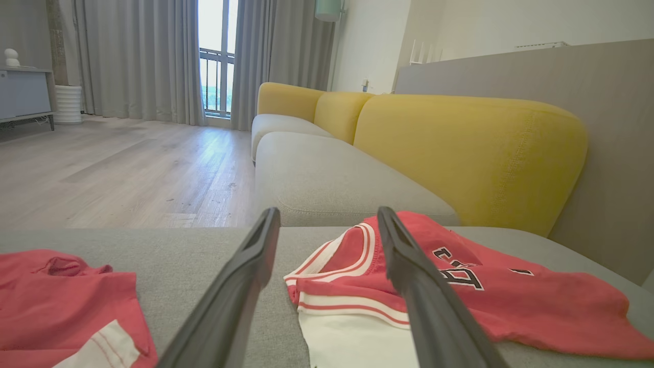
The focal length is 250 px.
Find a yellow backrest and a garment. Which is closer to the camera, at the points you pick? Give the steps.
Yellow backrest: pixel (491, 151), depth ≈ 69.8 cm
Garment: pixel (553, 311), depth ≈ 27.3 cm
Comparison: 27.3 < 69.8
Closer: garment
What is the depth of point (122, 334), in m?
0.166
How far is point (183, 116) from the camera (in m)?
3.146
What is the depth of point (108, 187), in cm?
123.0
